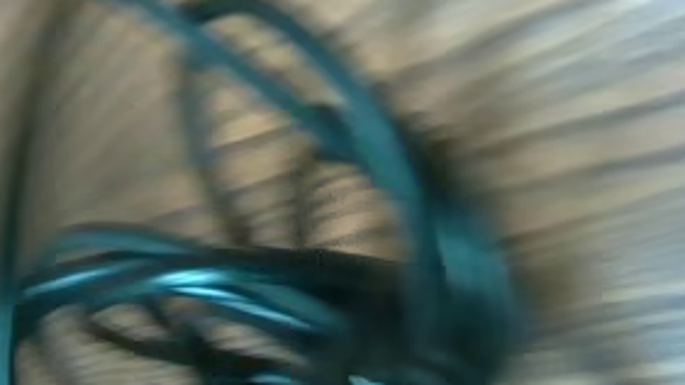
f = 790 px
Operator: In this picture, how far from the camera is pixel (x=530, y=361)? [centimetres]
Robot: 18.1 centimetres.
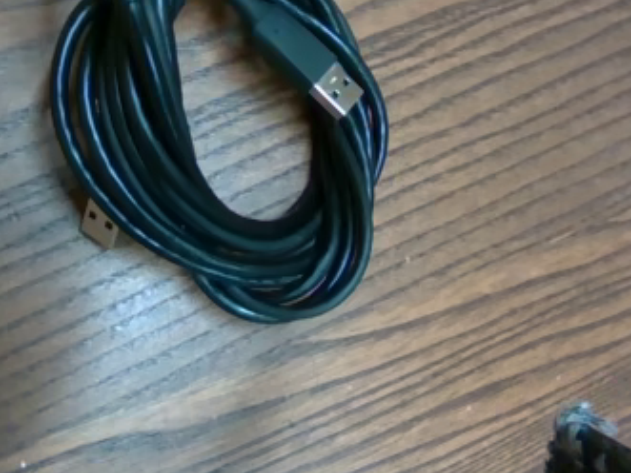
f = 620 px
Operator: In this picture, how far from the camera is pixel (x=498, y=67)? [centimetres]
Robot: 24.2 centimetres.
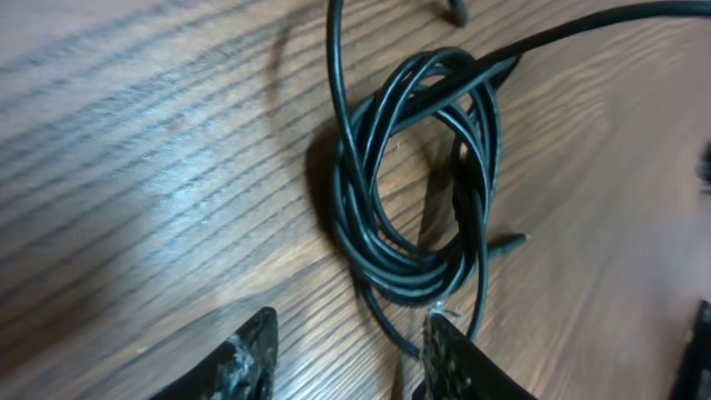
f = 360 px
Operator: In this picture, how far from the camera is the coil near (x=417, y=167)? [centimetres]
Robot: 18.8 centimetres.
